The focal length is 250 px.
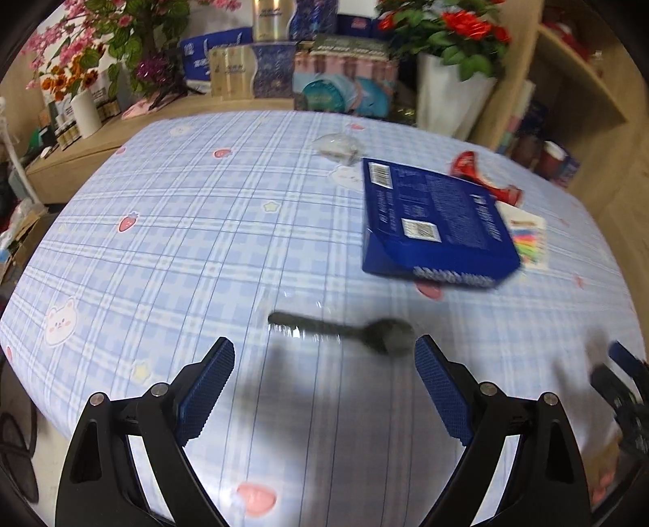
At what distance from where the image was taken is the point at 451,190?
0.222 metres

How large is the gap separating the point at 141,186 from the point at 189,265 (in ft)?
0.599

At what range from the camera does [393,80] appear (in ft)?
1.186

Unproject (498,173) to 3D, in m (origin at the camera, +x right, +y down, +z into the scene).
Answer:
(0.323, -0.168, 0.360)

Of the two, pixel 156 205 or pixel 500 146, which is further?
pixel 500 146

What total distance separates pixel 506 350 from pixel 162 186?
415mm

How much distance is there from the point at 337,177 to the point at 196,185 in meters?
0.169

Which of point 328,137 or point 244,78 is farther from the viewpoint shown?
point 244,78

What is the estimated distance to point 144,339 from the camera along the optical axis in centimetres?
14.9

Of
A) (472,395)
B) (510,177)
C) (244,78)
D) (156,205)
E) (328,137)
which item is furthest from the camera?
(244,78)

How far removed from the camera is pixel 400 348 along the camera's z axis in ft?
0.543

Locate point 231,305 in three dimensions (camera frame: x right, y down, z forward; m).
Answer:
(-0.069, 0.031, 0.176)

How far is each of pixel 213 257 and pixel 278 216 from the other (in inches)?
2.85

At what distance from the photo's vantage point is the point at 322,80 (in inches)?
15.04

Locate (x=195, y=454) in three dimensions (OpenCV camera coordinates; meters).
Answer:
(-0.082, 0.121, 0.108)

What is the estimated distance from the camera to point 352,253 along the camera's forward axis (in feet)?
0.702

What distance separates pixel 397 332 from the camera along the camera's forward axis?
6.79 inches

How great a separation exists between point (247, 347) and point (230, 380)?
0.027m

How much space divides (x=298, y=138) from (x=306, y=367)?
0.316m

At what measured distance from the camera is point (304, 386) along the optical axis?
0.146m

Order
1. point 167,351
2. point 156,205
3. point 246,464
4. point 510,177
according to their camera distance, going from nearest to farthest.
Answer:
point 246,464 < point 167,351 < point 156,205 < point 510,177

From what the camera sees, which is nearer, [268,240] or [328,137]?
[268,240]

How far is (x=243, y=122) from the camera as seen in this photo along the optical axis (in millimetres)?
374
